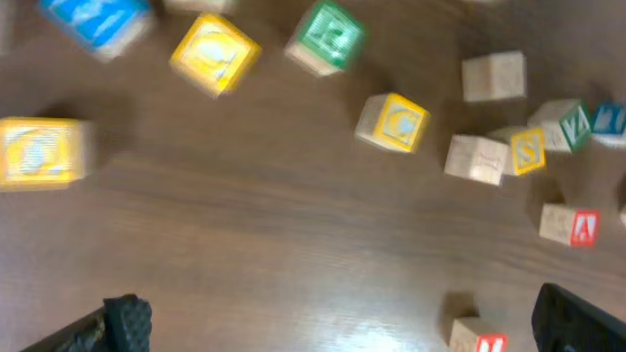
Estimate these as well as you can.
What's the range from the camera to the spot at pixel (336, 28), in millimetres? roughly 214 mm
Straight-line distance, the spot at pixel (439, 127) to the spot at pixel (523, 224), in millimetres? roughly 127 mm
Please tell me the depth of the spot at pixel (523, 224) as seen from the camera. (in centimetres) roughly 31.7 cm
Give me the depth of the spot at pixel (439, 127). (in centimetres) roughly 27.8 cm
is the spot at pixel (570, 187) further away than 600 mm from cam no
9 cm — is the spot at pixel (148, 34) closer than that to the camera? no
